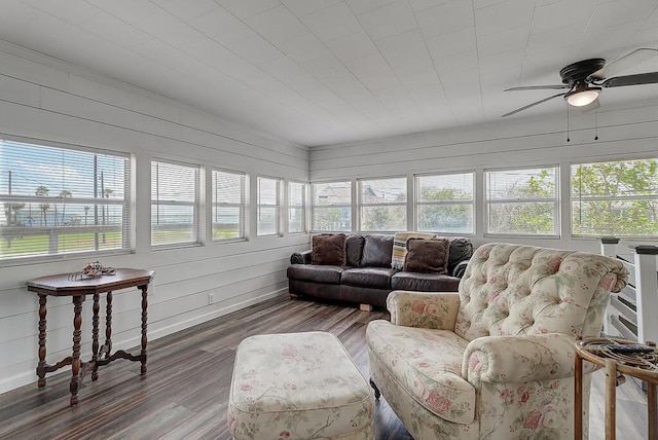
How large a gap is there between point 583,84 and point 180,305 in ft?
14.6

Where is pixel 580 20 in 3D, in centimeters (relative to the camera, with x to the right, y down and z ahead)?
(165, -131, 213)

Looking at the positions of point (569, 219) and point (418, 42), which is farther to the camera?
point (569, 219)

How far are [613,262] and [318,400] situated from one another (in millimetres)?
1563

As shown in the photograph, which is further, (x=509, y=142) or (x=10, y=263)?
(x=509, y=142)

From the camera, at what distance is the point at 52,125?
2.59 metres

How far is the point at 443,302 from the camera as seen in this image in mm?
2273

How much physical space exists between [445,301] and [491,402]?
896mm

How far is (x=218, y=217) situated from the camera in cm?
418

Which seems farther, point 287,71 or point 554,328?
point 287,71

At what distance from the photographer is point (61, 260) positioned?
2.65 metres

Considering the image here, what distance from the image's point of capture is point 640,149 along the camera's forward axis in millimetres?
3762

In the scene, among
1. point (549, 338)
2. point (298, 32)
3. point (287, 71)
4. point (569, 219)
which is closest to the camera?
point (549, 338)

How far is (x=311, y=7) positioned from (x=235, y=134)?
2635 millimetres

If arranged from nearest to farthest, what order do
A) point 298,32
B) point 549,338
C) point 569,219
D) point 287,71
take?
point 549,338
point 298,32
point 287,71
point 569,219

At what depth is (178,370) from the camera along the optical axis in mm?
2648

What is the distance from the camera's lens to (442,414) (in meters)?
1.43

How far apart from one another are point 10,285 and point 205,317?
6.13 feet

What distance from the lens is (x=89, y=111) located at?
2.82 meters

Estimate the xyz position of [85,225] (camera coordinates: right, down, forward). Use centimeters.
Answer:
(-215, 5, 287)

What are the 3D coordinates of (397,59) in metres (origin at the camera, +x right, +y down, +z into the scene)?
(0.56, -1.32, 2.66)

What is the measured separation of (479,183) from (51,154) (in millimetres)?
4866

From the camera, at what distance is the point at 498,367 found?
53.6 inches
